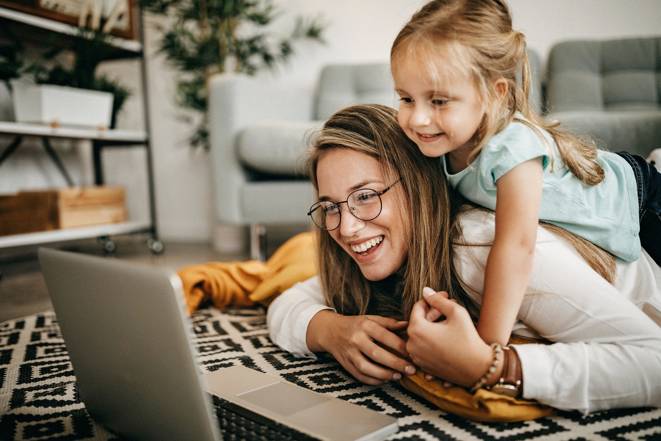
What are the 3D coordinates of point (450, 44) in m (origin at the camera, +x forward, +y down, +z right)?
(0.62, -0.23, 0.16)

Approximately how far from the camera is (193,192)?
2.86 meters

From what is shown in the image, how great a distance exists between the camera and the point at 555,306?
0.64 m

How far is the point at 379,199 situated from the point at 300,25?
2.14 metres

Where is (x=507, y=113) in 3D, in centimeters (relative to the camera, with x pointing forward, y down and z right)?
(69, -16, 26)

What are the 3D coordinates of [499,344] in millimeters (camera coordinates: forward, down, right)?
(602, 159, 216)

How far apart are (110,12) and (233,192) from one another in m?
1.15

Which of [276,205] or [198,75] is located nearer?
[276,205]

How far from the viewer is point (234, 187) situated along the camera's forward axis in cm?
184

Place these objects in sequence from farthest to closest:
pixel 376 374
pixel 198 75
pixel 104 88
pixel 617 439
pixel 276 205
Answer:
pixel 198 75
pixel 104 88
pixel 276 205
pixel 376 374
pixel 617 439

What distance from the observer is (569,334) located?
2.13ft

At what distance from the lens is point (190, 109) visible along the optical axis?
8.95ft

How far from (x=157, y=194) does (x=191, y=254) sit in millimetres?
863

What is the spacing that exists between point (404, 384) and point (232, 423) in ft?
0.89

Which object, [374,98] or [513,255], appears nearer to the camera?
[513,255]

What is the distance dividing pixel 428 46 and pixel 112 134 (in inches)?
76.1

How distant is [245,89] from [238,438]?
5.23 ft

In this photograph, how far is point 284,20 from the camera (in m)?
2.66

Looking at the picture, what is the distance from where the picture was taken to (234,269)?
4.26 ft

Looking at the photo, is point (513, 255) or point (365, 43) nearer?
point (513, 255)

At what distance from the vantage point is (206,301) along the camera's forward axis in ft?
4.20

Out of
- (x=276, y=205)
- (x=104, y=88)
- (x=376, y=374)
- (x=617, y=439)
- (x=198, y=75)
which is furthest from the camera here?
(x=198, y=75)

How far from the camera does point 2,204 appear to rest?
1.92 meters
